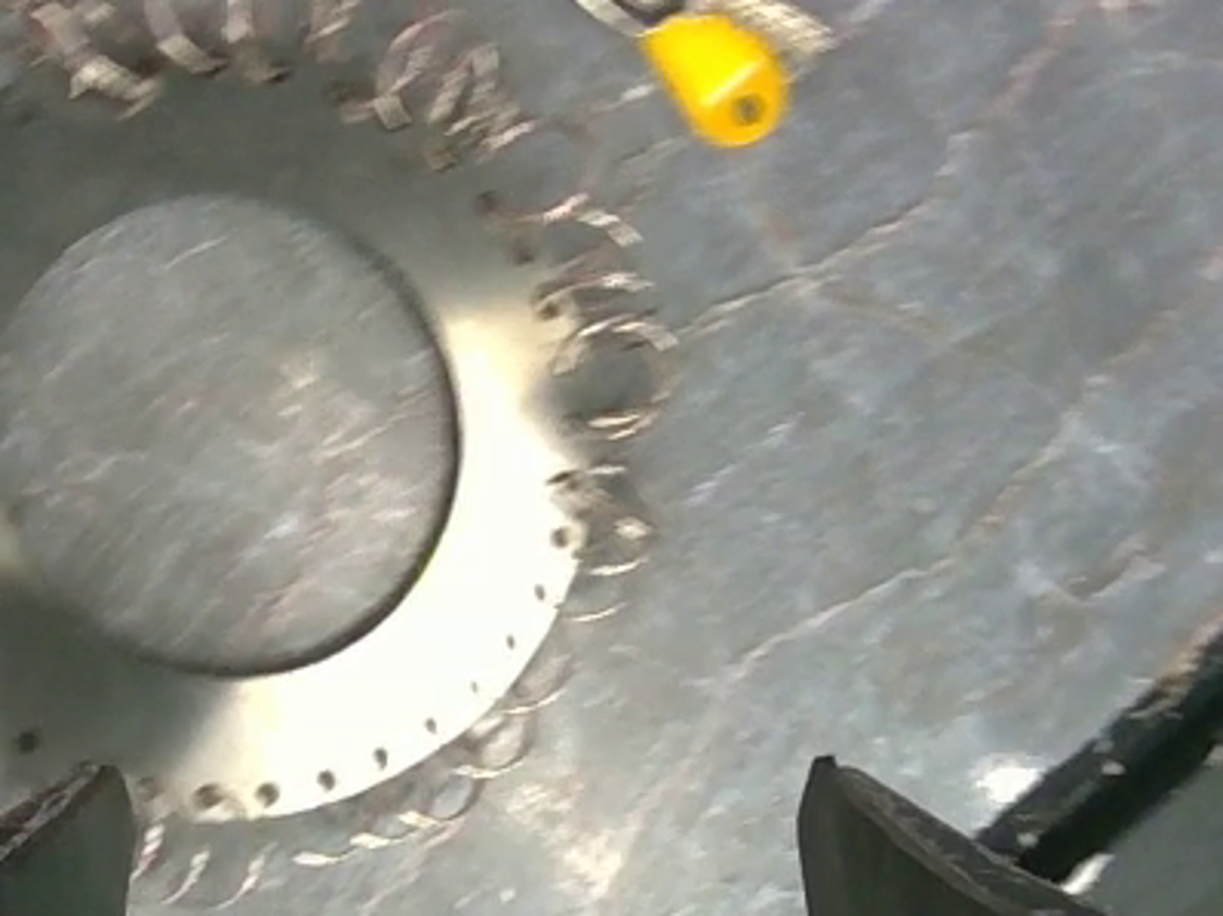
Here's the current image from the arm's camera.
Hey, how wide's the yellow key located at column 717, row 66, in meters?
0.022 m
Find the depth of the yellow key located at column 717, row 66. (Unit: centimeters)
26.4 cm
